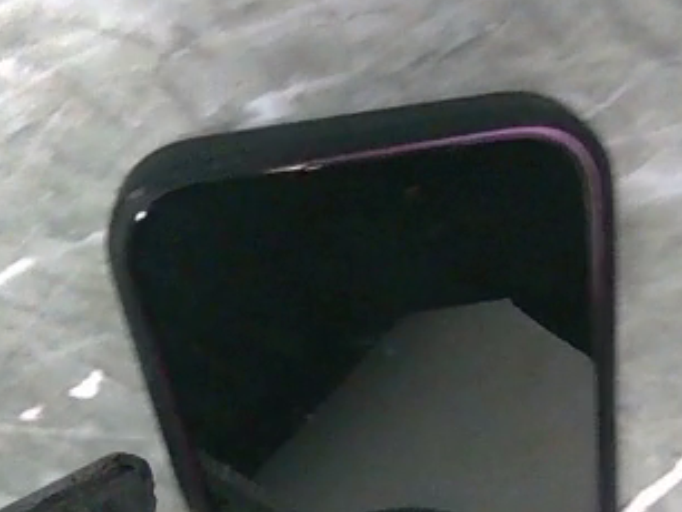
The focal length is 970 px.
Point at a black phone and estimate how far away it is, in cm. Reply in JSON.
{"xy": [364, 266], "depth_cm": 14.4}
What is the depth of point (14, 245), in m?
0.146
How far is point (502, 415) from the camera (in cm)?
16.3
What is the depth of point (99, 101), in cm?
13.7
